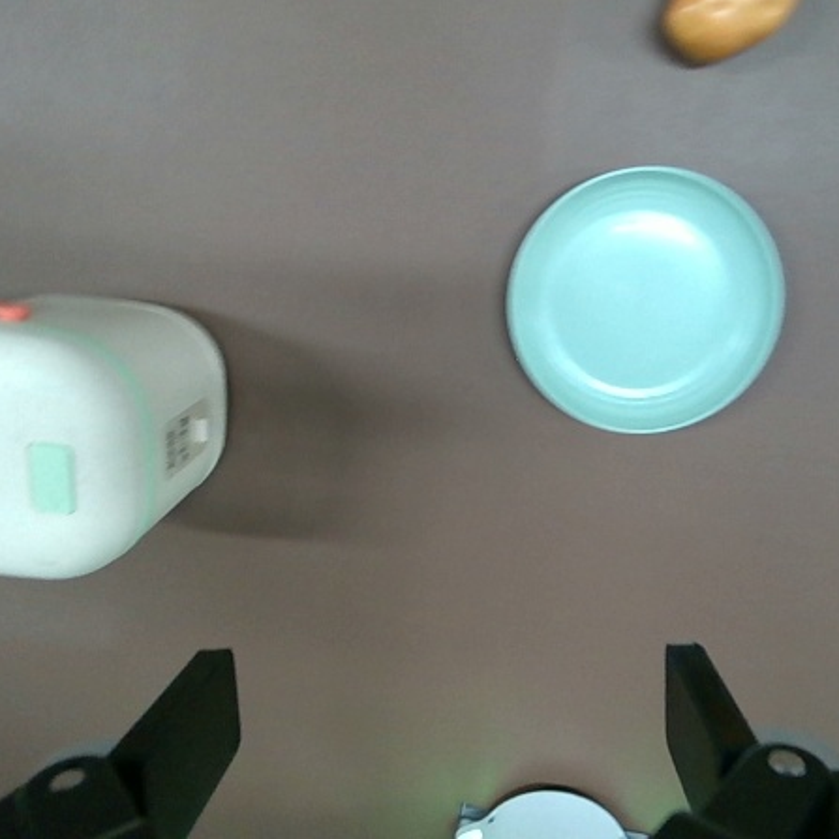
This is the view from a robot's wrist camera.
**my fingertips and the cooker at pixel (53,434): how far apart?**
37.2 centimeters

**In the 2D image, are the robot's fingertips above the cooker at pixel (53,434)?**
no

